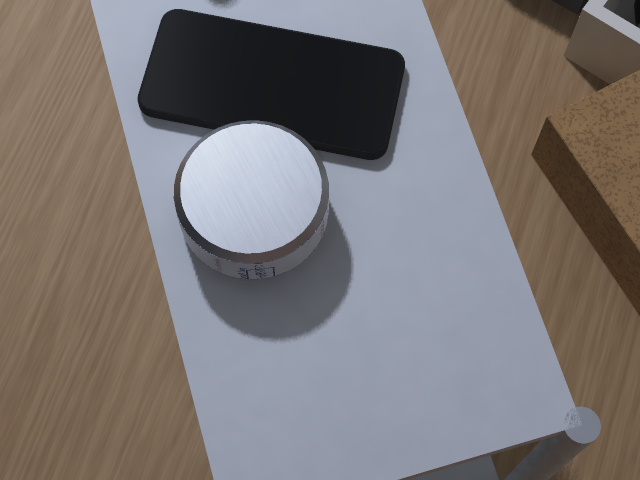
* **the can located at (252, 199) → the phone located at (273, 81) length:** 9.2 centimetres
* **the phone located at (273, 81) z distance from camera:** 67.6 centimetres
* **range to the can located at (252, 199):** 62.0 centimetres
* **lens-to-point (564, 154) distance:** 90.8 centimetres
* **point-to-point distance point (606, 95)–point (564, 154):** 5.8 centimetres
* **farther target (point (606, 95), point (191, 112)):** point (606, 95)
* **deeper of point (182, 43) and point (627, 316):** point (627, 316)
